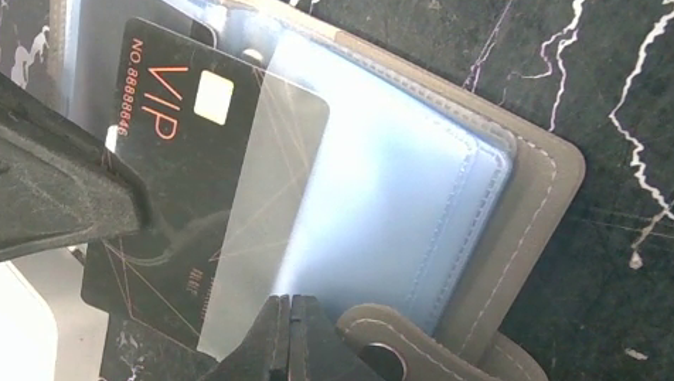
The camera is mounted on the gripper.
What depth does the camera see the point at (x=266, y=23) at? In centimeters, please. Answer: 13.7
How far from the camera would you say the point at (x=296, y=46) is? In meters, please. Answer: 0.132
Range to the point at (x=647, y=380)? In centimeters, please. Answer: 11.2
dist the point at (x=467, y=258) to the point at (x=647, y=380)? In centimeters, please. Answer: 3.8
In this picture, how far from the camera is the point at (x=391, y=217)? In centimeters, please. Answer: 12.6
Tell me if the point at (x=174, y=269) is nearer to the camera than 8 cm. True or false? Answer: false
